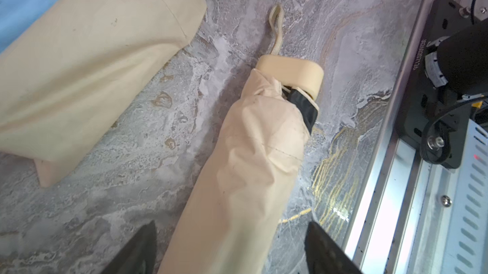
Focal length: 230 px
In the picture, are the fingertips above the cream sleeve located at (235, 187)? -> No.
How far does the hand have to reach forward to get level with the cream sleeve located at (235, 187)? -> Around 1.5 in.
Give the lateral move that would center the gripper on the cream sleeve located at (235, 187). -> Right by 0.1 in.
